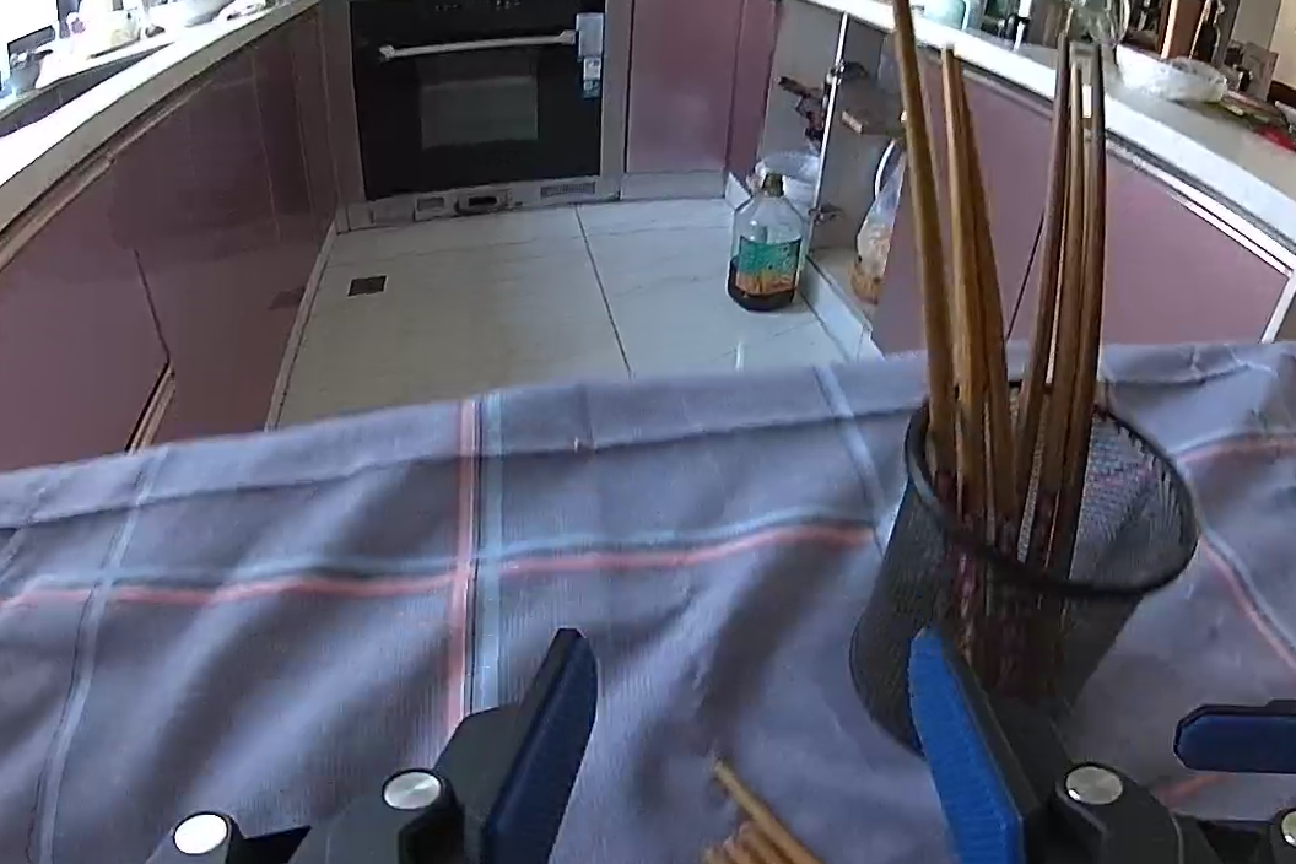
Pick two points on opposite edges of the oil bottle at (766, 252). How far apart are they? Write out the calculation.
True size ≈ 34.2 cm
Opposite edges: (758, 311), (778, 175)
Apparent size = √((778 - 758)² + (311 - 175)²) = 137 px
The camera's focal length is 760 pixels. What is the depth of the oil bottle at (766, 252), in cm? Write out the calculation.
Depth = focal length × true size / apparent size = 760 × 34.2 / 137 = 189.7 cm
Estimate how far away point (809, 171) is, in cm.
186.2
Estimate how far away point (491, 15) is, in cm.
181.2
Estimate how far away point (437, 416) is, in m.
0.32
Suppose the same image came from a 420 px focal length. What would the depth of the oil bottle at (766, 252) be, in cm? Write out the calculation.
Depth = focal length × true size / apparent size = 420 × 34.2 / 137 = 104.8 cm
